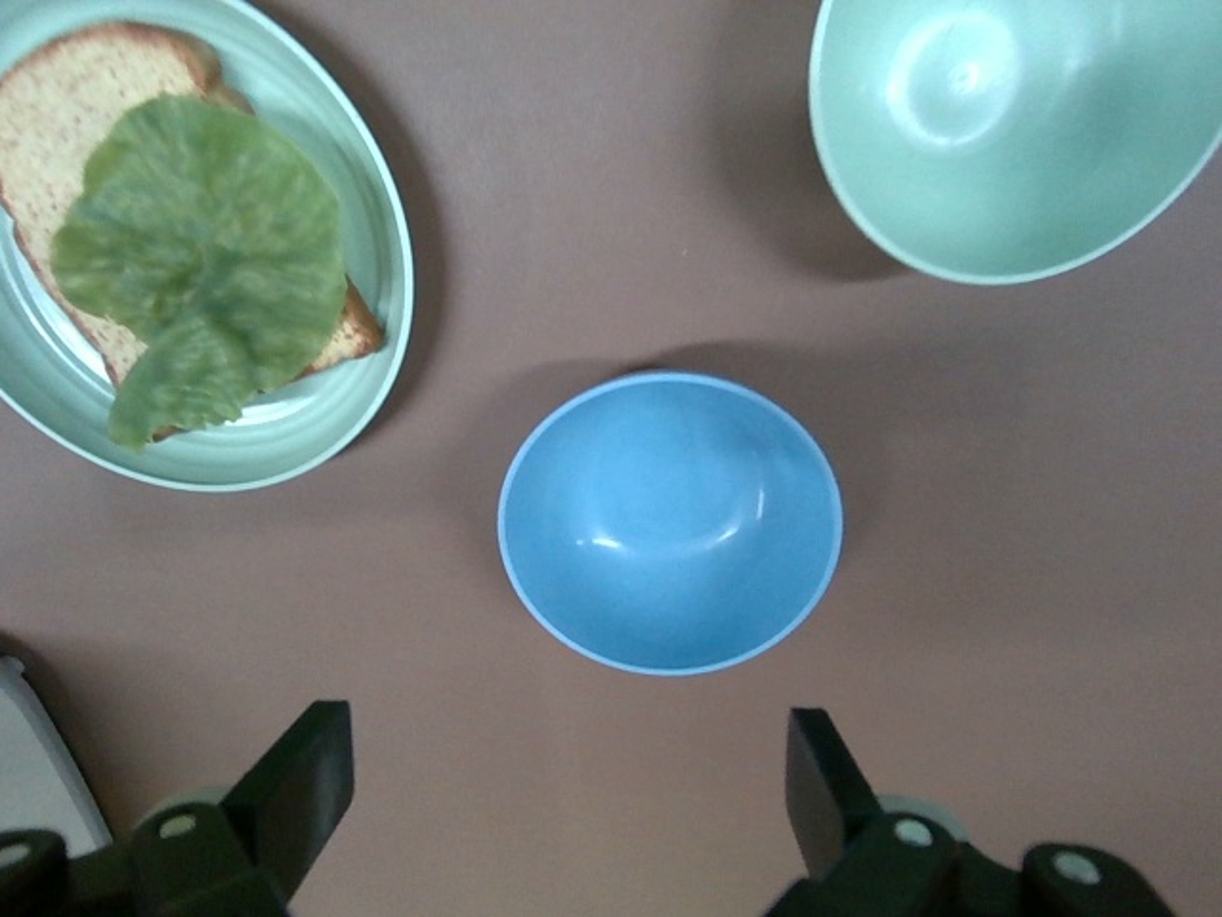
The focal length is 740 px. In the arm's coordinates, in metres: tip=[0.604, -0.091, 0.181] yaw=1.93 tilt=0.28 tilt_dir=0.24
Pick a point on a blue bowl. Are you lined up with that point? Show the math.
Blue bowl: at (673, 526)
Going straight down, the gripper lands at: (605, 464)
Gap right in the picture ≈ 0.029 m
Gap up in the picture ≈ -0.032 m
Picture right, in the arm's axes = (cos(yaw), sin(yaw)) = (cos(1.93), sin(1.93)) = (-0.352, 0.936)
Picture up, in the arm's axes = (-sin(yaw), cos(yaw)) = (-0.936, -0.352)
Move = gap right * picture right + gap up * picture up = 0.029 * (-0.352, 0.936) + (-0.032) * (-0.936, -0.352) = (0.020, 0.038) m
New position = tip + move = (0.604, -0.091) + (0.020, 0.038) = (0.624, -0.053) m
Distance to move = sqrt(0.020^2 + 0.038^2) = 0.043 m
Lined up (within 0.02 m)? 0.043 >= 0.02, so no
